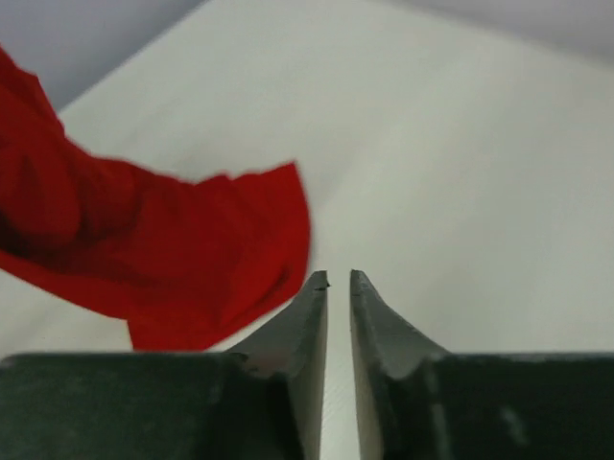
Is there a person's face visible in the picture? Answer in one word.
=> No
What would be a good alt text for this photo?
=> A piece of red fabric lies on a pale surface in front of a dark two-fingered gripper.
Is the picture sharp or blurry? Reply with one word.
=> Blurry
I want to know how far the point located at (177, 260) is from the surface at (437, 313).
=> 27.8 centimeters
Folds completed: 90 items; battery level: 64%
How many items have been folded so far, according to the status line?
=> 90 items
